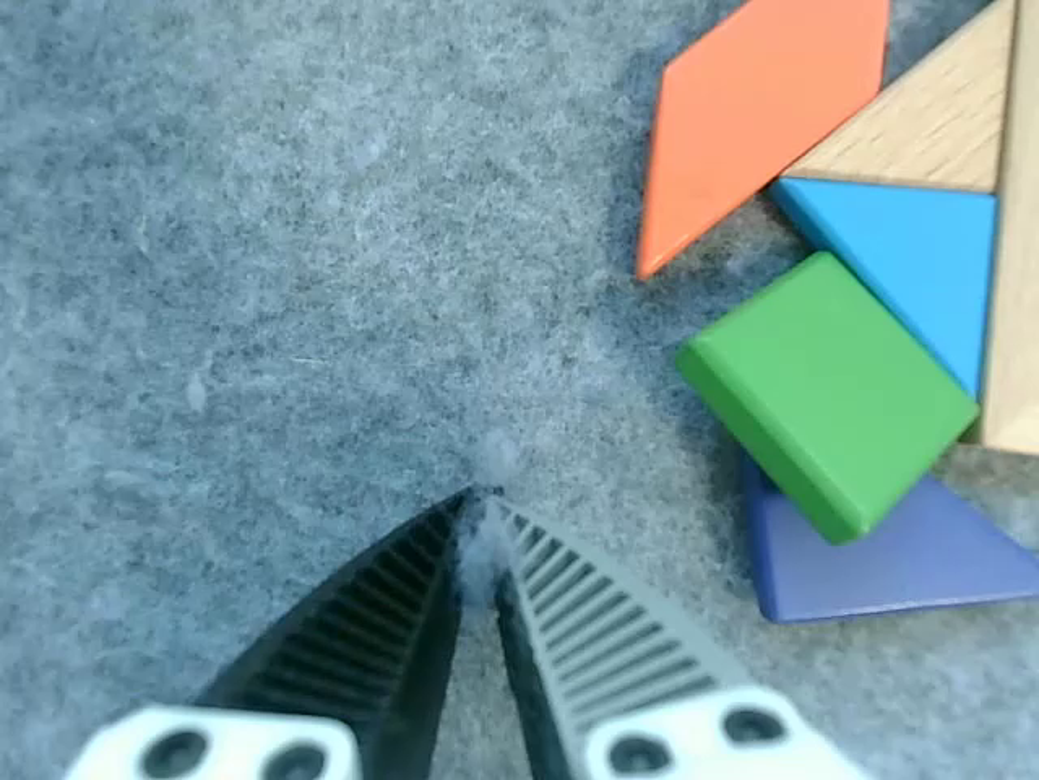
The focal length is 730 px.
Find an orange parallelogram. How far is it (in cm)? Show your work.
Position in the image: (763, 114)
Edges: (689, 45), (787, 169)
Size in the image = sqrt((787 - 689)^2 + (169 - 45)^2) = 158 px
True size ≈ 2.6 cm
Distance from the camera = focal length * true size / size in the image = 730 * 2.6 / 158 = 12.0 cm
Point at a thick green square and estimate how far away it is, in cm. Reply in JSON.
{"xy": [828, 392], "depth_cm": 11.1}
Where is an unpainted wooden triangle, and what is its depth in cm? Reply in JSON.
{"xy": [926, 119], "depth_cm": 12.2}
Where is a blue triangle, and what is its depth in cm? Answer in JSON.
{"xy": [909, 251], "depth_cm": 12.0}
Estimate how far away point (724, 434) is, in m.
0.13
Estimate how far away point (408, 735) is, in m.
0.09
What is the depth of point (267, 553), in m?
0.14
